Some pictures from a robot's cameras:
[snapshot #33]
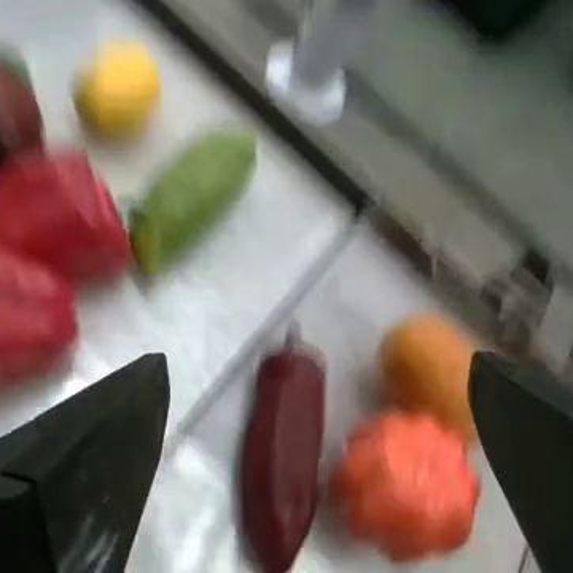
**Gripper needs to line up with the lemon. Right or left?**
left

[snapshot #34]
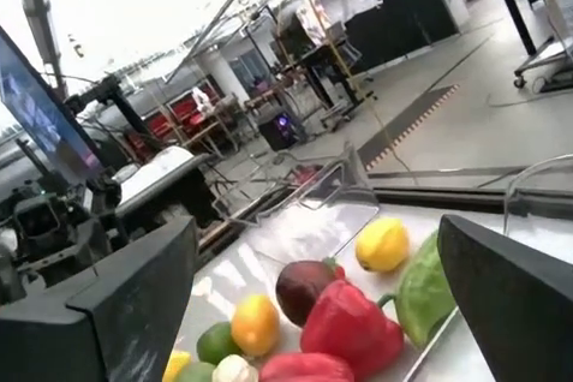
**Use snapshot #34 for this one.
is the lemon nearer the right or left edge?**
right

